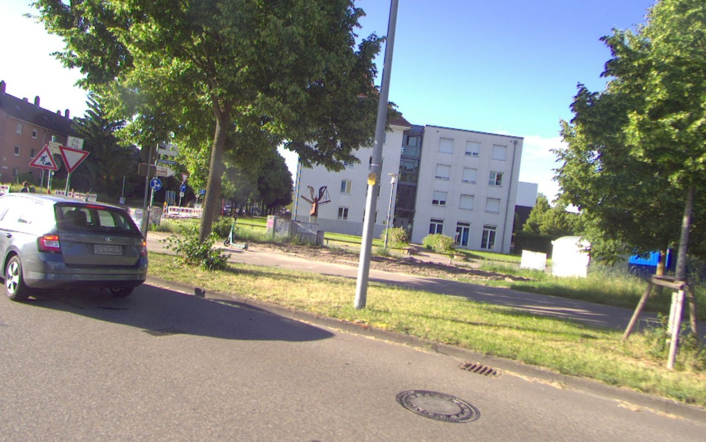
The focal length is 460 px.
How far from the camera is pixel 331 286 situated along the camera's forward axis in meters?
10.8

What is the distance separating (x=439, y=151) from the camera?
4934 cm

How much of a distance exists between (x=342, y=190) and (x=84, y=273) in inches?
1690

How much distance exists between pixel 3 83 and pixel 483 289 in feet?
237

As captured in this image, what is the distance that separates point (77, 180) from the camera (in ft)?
216

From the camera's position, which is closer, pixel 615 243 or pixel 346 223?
pixel 615 243

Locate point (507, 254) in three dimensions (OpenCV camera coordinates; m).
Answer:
(15.69, 3.33, 47.67)

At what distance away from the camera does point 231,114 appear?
1414 cm

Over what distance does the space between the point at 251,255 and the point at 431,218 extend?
115 feet

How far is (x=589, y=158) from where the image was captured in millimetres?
16720

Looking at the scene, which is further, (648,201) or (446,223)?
(446,223)

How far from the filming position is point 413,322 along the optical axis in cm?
756

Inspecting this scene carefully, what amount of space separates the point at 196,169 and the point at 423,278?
12080 mm

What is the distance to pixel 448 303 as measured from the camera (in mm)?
10239

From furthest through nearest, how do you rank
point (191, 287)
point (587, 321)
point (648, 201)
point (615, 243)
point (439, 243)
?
point (439, 243) > point (615, 243) > point (587, 321) > point (191, 287) > point (648, 201)

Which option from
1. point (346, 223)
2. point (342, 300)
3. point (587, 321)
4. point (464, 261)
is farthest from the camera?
point (346, 223)

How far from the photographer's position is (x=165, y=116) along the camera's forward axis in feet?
42.7

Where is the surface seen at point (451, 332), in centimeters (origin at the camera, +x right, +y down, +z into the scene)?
(149, 163, 703)

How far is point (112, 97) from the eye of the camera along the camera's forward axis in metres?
12.9

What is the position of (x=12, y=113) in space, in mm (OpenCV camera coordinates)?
(-43925, -13362, 58607)

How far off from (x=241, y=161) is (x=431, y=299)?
288 inches

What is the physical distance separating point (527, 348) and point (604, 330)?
350cm

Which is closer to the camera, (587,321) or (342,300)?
(342,300)
